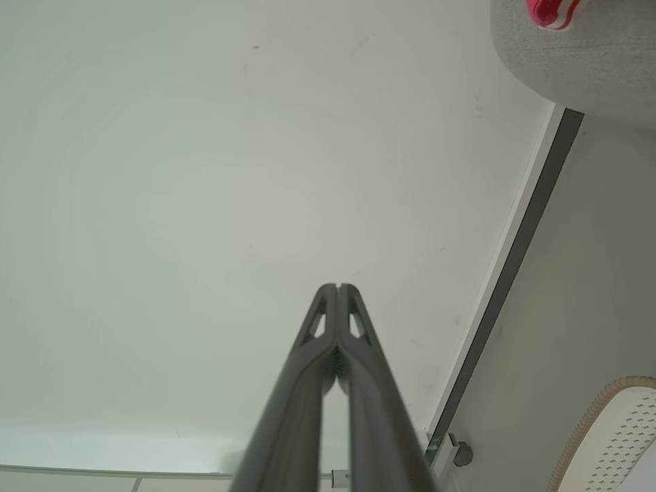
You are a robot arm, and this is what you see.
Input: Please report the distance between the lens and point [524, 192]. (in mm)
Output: Roughly 646 millimetres.
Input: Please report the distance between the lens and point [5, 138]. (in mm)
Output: Roughly 605 millimetres.
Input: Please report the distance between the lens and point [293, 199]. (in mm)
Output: Roughly 657 millimetres.
